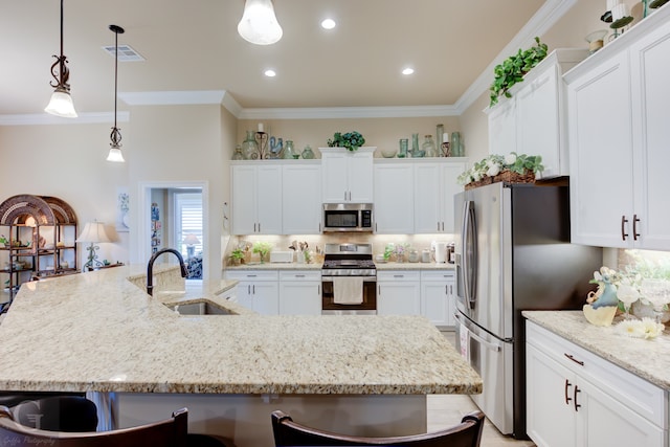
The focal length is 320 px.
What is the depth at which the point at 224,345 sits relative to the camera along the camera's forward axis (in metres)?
1.17

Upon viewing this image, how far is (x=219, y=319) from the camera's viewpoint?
149 cm

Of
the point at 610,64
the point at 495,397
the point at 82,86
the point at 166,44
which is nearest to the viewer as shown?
the point at 610,64

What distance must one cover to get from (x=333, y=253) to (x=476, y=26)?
10.5ft

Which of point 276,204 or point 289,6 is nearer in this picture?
point 289,6

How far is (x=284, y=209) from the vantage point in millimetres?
4723

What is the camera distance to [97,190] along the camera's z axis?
16.8 ft

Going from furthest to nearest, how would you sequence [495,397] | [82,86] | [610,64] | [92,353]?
1. [82,86]
2. [495,397]
3. [610,64]
4. [92,353]

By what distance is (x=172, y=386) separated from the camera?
2.96ft

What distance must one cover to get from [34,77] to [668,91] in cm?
571

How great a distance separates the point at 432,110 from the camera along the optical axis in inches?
193

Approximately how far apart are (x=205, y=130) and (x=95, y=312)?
3346mm

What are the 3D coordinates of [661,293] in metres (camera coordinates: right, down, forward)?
(1.66, 0.36, 1.65)

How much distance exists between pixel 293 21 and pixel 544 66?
79.2 inches

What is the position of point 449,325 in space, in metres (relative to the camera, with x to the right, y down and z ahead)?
(1.54, 1.37, 4.35)

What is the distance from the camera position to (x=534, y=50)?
95.3 inches

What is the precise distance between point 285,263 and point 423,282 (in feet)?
6.40

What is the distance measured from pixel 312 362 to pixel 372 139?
438cm

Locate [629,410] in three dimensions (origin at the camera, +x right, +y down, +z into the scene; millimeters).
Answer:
(1265, 805, 1388)

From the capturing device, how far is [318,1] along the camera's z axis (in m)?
2.56

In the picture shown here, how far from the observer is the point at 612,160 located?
5.81ft

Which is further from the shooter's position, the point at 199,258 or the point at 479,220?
the point at 199,258

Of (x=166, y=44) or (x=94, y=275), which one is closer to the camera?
(x=94, y=275)
